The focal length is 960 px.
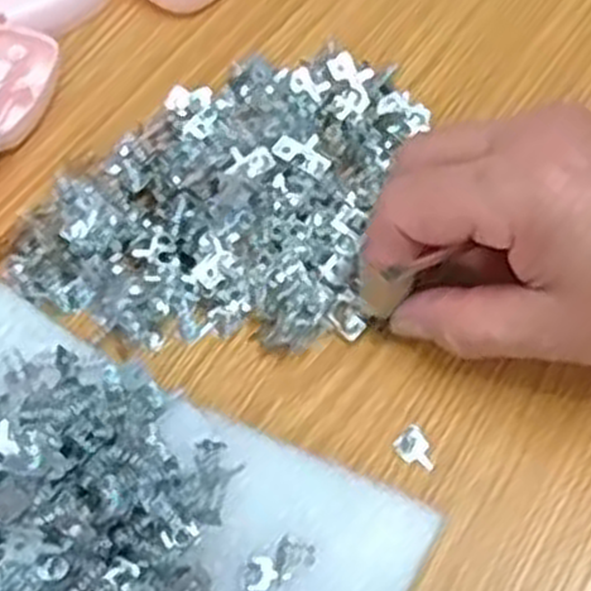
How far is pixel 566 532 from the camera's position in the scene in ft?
0.991

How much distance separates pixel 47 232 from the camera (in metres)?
0.348

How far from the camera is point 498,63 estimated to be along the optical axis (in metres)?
0.406

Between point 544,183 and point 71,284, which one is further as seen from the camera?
point 71,284

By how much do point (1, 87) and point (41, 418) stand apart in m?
0.151

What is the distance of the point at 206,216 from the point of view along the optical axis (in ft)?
1.114

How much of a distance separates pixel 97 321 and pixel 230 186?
2.59 inches

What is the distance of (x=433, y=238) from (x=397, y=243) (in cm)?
1.3

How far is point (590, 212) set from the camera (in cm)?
26.3

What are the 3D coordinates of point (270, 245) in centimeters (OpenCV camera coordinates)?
(-0.9, -1.8, 34.1)

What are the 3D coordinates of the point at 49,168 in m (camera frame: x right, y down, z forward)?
(-0.093, -0.049, 0.370)

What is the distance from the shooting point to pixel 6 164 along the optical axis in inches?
14.71

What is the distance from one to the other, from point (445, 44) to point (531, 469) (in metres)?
0.193

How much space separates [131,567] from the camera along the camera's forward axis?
0.903ft

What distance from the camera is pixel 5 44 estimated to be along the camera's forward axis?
39.7cm

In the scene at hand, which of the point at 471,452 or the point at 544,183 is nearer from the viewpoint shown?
the point at 544,183

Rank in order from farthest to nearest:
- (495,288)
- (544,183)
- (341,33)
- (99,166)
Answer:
(341,33) → (99,166) → (495,288) → (544,183)

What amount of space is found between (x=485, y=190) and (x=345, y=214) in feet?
0.260

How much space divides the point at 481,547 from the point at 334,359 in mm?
80

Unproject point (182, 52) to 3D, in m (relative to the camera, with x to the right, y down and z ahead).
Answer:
(-0.048, -0.103, 0.406)

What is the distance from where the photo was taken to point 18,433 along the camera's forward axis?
290 millimetres

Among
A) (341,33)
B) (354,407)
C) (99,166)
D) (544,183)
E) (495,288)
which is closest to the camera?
(544,183)

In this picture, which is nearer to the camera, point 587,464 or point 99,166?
point 587,464
